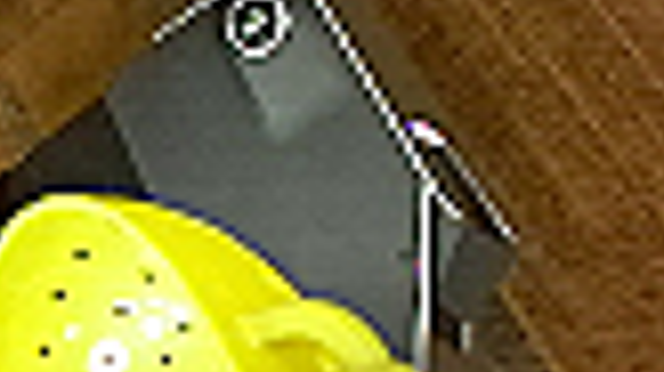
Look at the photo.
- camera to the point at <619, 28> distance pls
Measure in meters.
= 0.789
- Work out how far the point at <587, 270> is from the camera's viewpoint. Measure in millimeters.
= 810
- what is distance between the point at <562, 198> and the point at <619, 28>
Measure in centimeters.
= 18.1
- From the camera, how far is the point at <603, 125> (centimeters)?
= 79.7
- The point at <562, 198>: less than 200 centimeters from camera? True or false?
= True
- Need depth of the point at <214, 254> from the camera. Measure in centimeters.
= 15.2
